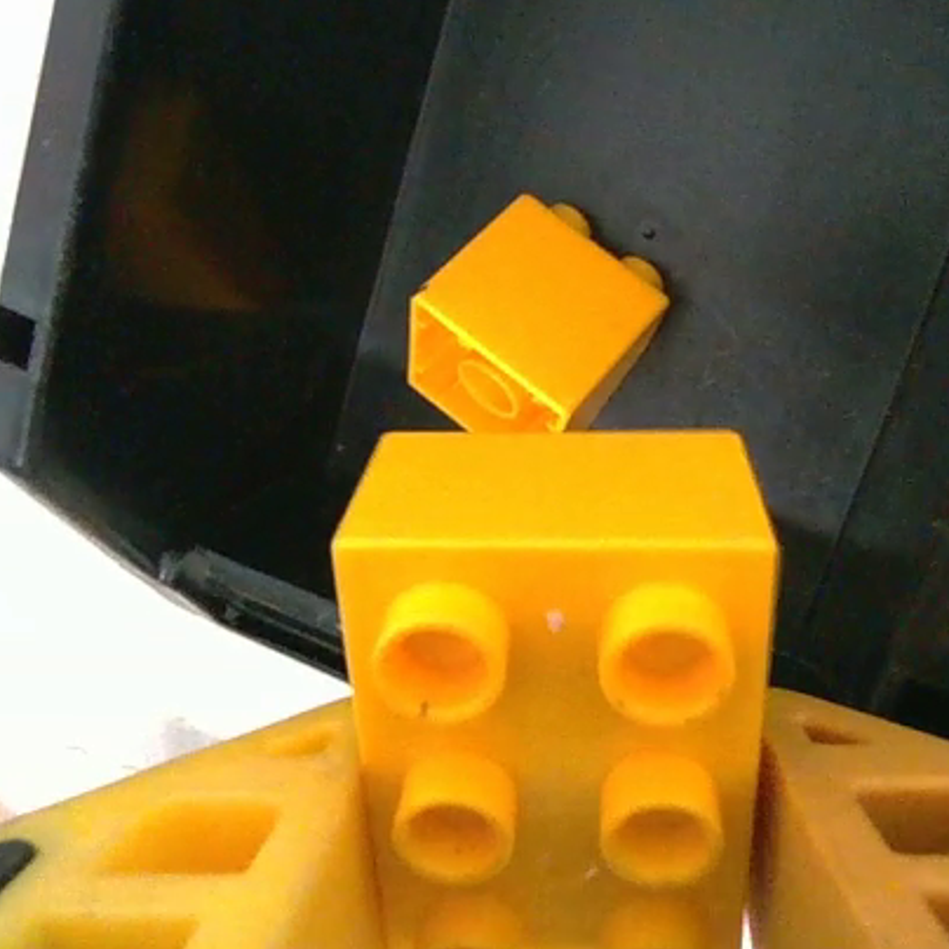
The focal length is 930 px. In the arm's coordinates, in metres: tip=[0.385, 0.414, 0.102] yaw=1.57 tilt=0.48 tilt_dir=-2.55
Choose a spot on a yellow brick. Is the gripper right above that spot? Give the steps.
Yellow brick: pixel (557, 630)
Where the gripper would land: (565, 743)
Gap right in the image ≈ 0.006 m
Gap up in the image ≈ 0.020 m
Image right, in the arm's axes = (cos(yaw), sin(yaw)) = (cos(1.57), sin(1.57)) = (0.001, 1.000)
Image up, in the arm's axes = (-sin(yaw), cos(yaw)) = (-1.000, 0.001)
Move = gap right × image right + gap up × image up = 0.006 × (0.001, 1.000) + 0.020 × (-1.000, 0.001) = (-0.020, 0.006) m
Target = tip + move = (0.385, 0.414) + (-0.020, 0.006) = (0.365, 0.420) m
Distance to move = √((-0.020)² + 0.006²) = 0.021 m
Lined up (within 0.02 m)? 0.021 ≥ 0.02, so no
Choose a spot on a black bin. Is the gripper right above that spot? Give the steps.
Black bin: pixel (820, 182)
Where the gripper would land: (565, 743)
Gap right in the image ≈ 0.024 m
Gap up in the image ≈ 0.066 m
Image right, in the arm's axes = (cos(yaw), sin(yaw)) = (cos(1.57), sin(1.57)) = (0.001, 1.000)
Image up, in the arm's axes = (-sin(yaw), cos(yaw)) = (-1.000, 0.001)
Move = gap right × image right + gap up × image up = 0.024 × (0.001, 1.000) + 0.066 × (-1.000, 0.001) = (-0.066, 0.024) m
Target = tip + move = (0.385, 0.414) + (-0.066, 0.024) = (0.319, 0.438) m
Distance to move = √((-0.066)² + 0.024²) = 0.070 m
Lined up (within 0.02 m)? 0.070 ≥ 0.02, so no
